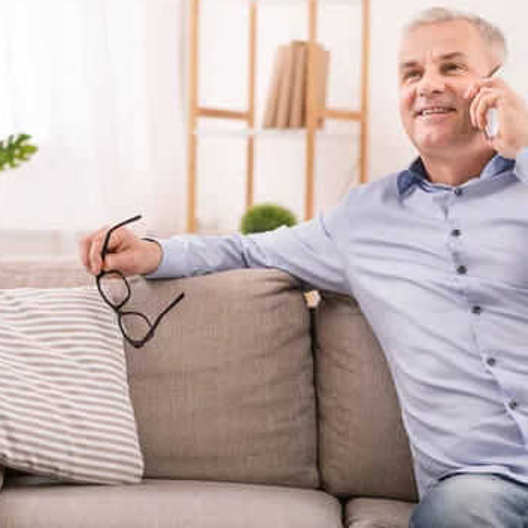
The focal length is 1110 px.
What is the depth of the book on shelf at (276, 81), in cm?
402.7
